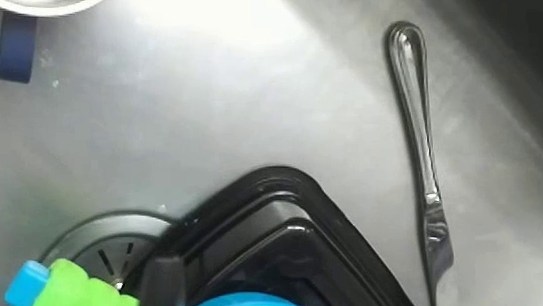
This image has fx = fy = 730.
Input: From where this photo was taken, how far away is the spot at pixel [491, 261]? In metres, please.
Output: 0.485 metres
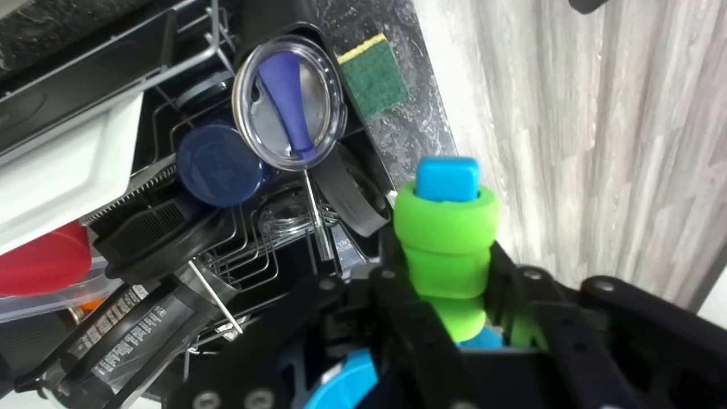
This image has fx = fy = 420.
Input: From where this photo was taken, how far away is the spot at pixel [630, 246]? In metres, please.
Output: 3.230 metres
